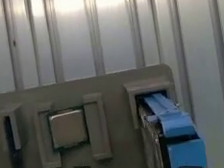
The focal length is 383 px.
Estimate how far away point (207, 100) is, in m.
0.37
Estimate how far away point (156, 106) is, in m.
0.28
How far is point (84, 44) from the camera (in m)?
0.37
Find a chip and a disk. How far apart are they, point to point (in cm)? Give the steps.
Chip: pixel (66, 129), depth ≈ 35.2 cm
Disk: pixel (173, 137), depth ≈ 21.3 cm
Offset in the image plane ≈ 8.1 cm
Depth offset = 35.2 - 21.3 = 13.9 cm
Straight-line distance = √(offset in the image plane² + depth offset²) = √(8.1² + 13.9²) = 16.1 cm
